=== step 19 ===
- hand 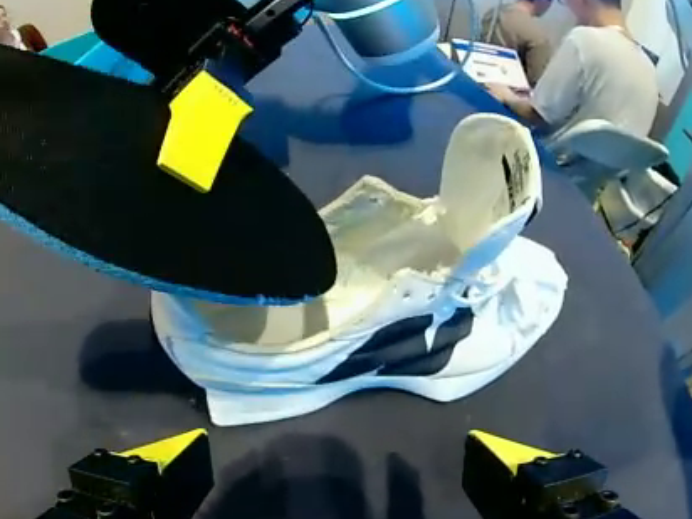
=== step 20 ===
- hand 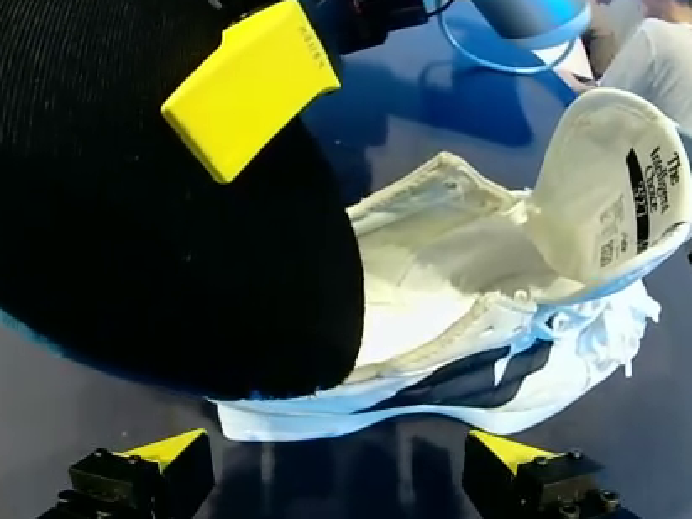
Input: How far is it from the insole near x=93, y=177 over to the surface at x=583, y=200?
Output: 145 millimetres
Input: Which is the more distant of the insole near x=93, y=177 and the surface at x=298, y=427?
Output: The surface at x=298, y=427
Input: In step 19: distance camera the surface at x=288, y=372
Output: 166 millimetres
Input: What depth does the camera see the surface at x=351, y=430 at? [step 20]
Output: 171 millimetres
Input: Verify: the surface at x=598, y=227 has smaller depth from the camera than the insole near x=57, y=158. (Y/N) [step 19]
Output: N
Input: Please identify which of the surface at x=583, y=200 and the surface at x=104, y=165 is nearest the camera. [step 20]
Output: The surface at x=104, y=165
